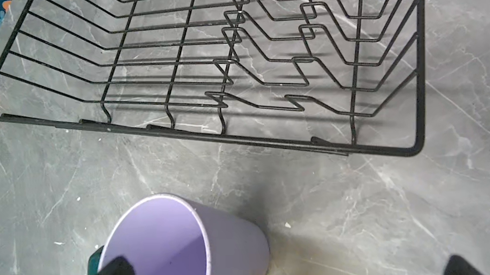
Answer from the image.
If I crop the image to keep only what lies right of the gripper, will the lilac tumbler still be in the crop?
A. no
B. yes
A

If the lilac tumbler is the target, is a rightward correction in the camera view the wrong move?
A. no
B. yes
B

